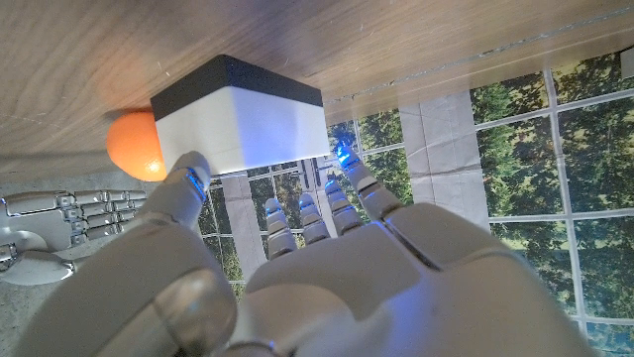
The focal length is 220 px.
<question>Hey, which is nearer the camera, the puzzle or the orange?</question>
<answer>the puzzle</answer>
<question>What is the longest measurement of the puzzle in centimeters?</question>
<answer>18.4 centimetres</answer>
